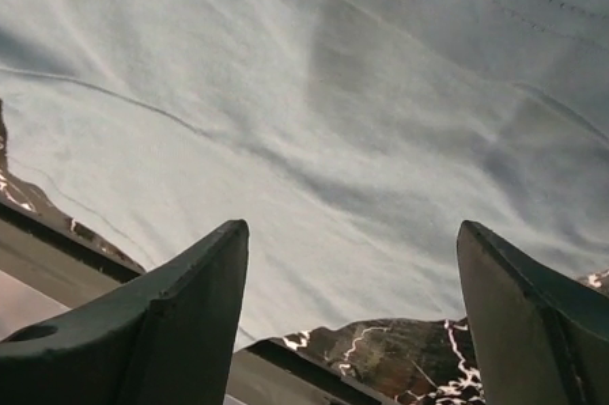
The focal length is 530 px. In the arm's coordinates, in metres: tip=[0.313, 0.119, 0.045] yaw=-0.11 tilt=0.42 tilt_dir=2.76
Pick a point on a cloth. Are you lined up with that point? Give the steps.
Cloth: at (359, 41)
Going straight down, the gripper lands at: (397, 147)
Gap right in the picture ≈ -0.012 m
Gap up in the picture ≈ 0.038 m
Picture right, in the arm's axes = (cos(yaw), sin(yaw)) = (cos(-0.11), sin(-0.11)) = (0.994, -0.110)
Picture up, in the arm's axes = (-sin(yaw), cos(yaw)) = (0.110, 0.994)
Move = gap right × picture right + gap up × picture up = -0.012 × (0.994, -0.110) + 0.038 × (0.110, 0.994) = (-0.008, 0.039) m
Target = tip + move = (0.313, 0.119) + (-0.008, 0.039) = (0.305, 0.158) m
Length of the move = √((-0.008)² + 0.039²) = 0.040 m
Lined up (within 0.02 m)? 0.040 ≥ 0.02, so no
